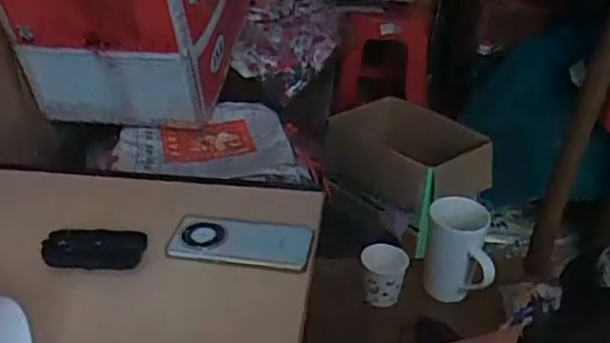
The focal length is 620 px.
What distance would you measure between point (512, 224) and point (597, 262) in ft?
5.59

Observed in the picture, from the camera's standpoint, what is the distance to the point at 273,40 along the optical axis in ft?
5.11

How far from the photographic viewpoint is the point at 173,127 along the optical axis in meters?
1.30

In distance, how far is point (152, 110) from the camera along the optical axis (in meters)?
1.29

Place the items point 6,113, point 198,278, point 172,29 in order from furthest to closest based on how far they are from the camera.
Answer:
point 6,113
point 172,29
point 198,278

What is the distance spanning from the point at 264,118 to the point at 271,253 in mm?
712

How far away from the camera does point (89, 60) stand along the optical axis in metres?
1.20

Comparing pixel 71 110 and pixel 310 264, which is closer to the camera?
pixel 310 264

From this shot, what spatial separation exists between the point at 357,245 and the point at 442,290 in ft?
2.31

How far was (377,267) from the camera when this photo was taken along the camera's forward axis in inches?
36.79

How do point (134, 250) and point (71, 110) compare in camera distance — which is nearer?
point (134, 250)

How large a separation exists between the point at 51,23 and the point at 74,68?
0.340ft

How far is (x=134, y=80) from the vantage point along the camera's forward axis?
4.021ft

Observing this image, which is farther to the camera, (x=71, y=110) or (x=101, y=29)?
(x=71, y=110)

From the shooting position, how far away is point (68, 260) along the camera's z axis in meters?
0.69

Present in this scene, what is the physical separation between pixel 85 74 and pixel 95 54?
5.8 centimetres

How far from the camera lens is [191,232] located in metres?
0.74

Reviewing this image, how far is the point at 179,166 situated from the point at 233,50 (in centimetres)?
38.7

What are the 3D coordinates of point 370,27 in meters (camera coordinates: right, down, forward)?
(0.246, -0.542, 2.346)

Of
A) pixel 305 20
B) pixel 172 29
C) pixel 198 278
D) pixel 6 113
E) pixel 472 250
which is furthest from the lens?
pixel 305 20

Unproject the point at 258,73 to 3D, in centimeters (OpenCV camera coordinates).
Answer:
(-11.5, -24.2, 153.3)

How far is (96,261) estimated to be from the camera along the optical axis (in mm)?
693

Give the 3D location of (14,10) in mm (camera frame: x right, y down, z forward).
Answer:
(-534, -296, 1138)
